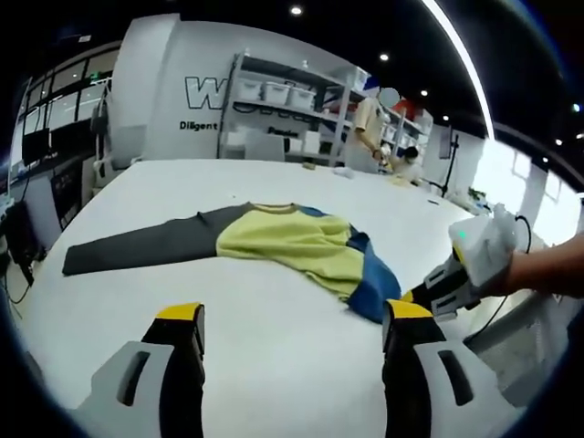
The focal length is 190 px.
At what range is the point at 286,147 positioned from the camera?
86.23 inches

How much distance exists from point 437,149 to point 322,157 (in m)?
3.84

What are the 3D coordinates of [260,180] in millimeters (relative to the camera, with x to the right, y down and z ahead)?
(-137, -147, 721)

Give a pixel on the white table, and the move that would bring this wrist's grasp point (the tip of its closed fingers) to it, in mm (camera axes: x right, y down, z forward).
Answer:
(274, 347), offset (-21, 87, 50)

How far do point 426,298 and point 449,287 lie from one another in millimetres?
36

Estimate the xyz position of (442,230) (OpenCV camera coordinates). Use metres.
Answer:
(0.587, 0.047, 0.620)

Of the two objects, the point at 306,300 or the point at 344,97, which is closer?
the point at 306,300

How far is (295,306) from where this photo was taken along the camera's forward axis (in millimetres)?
234

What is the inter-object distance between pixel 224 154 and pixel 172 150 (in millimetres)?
883

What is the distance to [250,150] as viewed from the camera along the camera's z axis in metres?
1.85

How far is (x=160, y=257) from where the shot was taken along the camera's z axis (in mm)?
245

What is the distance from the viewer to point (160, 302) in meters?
0.18

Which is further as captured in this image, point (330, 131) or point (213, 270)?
point (330, 131)

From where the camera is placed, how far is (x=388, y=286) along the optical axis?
263 millimetres

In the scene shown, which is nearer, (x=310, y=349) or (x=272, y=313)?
(x=310, y=349)

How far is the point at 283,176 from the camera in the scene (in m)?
0.83

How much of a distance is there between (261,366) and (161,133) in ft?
8.91

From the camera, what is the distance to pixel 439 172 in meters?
3.86
